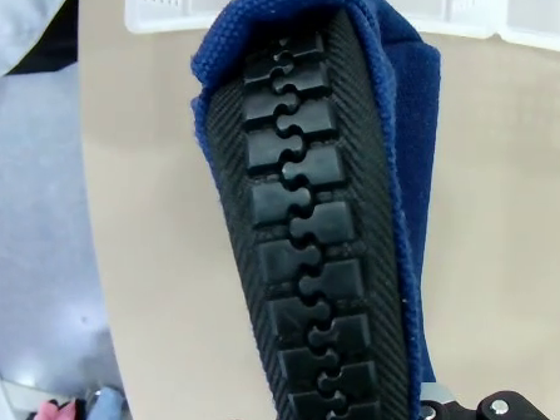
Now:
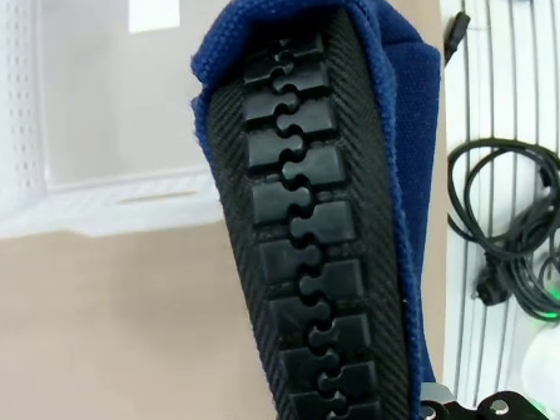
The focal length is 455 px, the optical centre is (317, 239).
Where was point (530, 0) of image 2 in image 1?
out of view
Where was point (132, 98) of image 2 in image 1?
out of view
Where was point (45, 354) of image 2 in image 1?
hidden
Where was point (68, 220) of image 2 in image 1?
out of view
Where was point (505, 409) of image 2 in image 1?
on the gripper
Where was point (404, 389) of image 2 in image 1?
on the gripper
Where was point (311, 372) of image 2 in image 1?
on the gripper
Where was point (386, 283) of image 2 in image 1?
on the gripper
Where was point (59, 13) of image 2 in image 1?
out of view
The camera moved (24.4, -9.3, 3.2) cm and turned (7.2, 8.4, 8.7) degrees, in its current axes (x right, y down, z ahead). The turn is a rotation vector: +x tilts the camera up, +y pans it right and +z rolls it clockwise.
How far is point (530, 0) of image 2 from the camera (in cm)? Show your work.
In image 1: out of view, so can't triangulate
Depth ≈ 42.9 cm
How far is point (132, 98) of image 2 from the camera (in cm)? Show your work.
In image 1: out of view, so can't triangulate
Depth ≈ 28.0 cm
